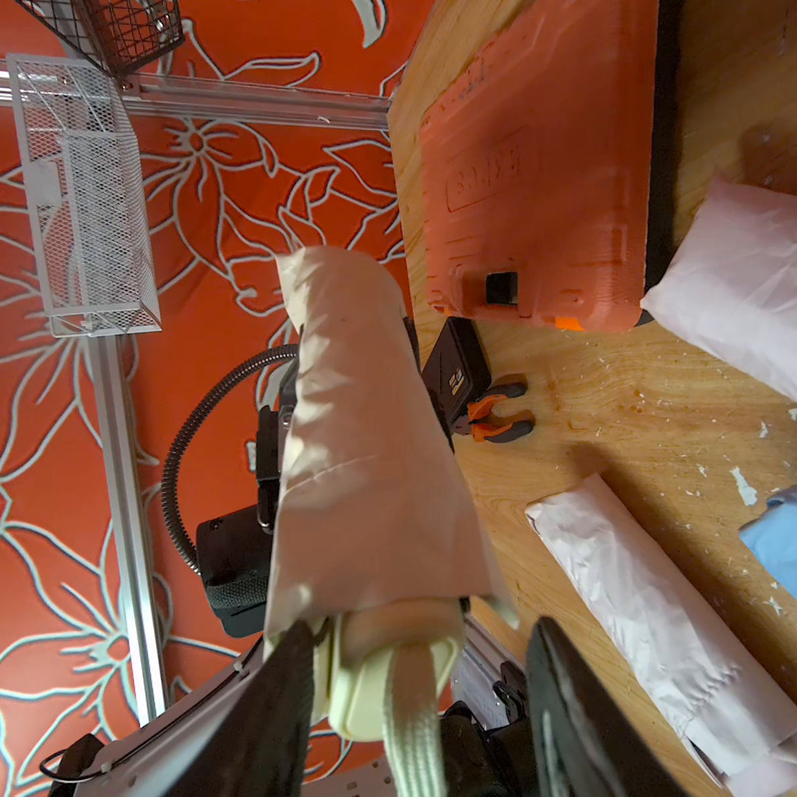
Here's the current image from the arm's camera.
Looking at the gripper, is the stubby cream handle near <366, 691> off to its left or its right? Easy: left.
